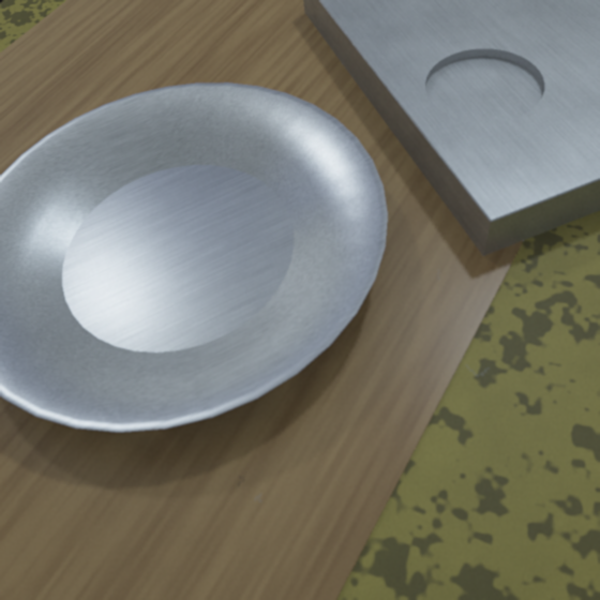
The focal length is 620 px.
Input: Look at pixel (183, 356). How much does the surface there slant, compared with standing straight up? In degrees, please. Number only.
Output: 66
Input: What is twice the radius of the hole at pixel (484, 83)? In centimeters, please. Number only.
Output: 5.1
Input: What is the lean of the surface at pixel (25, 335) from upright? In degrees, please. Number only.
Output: 64
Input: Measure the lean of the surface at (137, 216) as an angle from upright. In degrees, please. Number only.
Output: 90
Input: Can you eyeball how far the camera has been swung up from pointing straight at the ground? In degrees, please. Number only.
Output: 34
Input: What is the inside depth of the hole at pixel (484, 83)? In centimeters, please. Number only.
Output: 0.4
